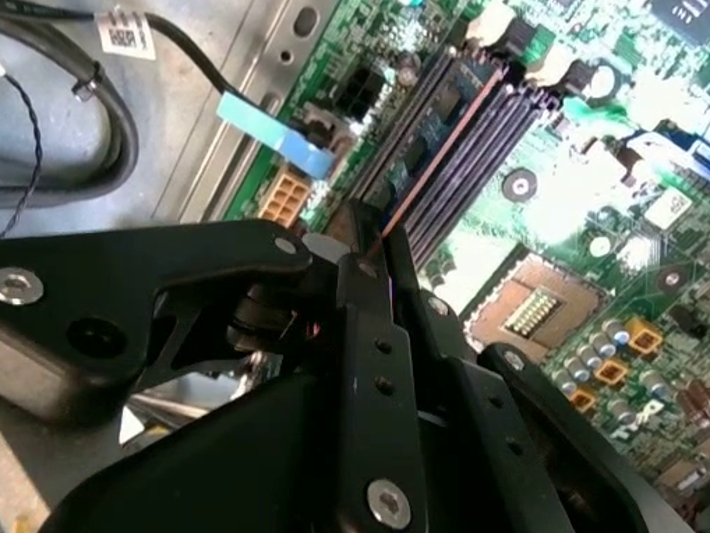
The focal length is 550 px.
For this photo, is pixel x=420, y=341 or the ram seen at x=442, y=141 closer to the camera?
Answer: pixel x=420, y=341
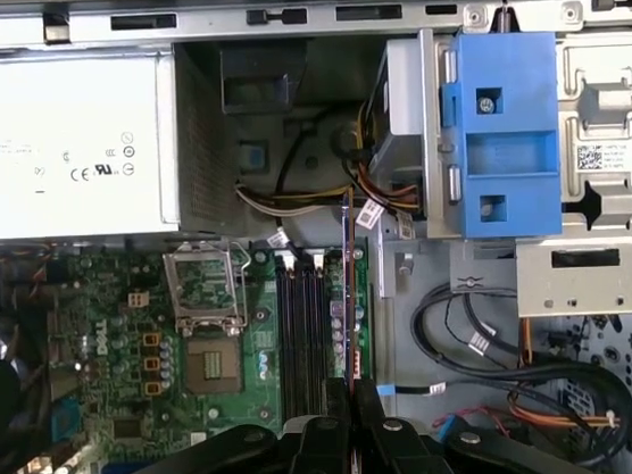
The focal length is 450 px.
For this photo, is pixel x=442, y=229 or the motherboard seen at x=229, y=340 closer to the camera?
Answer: pixel x=442, y=229
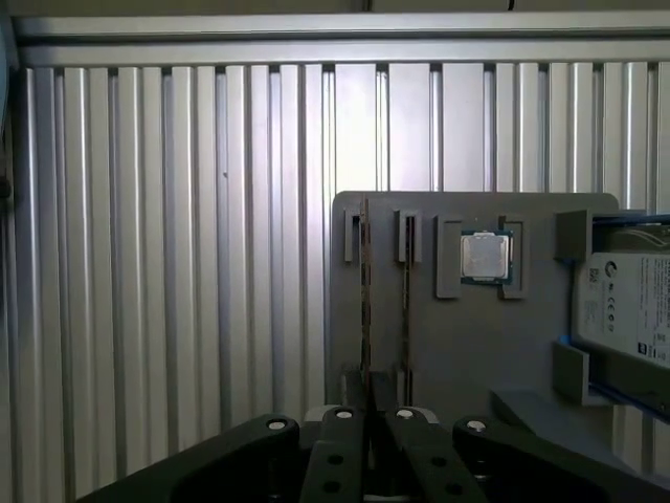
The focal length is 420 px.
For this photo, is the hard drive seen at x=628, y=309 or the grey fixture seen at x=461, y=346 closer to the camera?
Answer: hard drive
